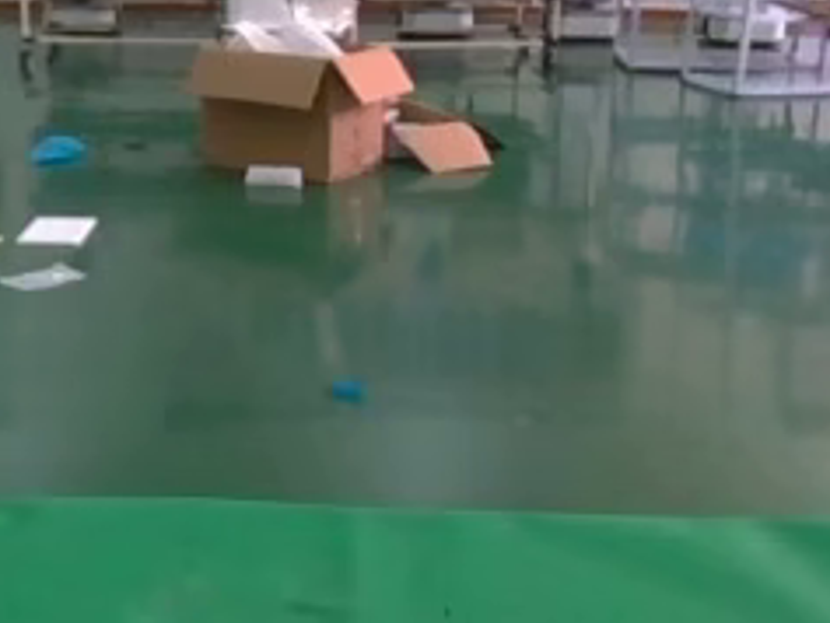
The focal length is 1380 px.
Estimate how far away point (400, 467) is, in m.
2.635
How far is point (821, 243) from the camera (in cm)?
406.8
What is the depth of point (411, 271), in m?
3.743
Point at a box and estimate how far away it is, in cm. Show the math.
Position in the image: (271, 106)
Endpoints: (200, 112), (382, 116)
Size in pixels = √((382 - 200)² + (116 - 112)²) = 182 px
Physical size ≈ 59.2 cm
Depth = focal length · physical size / size in pixels = 1380 · 59.2 / 182 = 448.9 cm
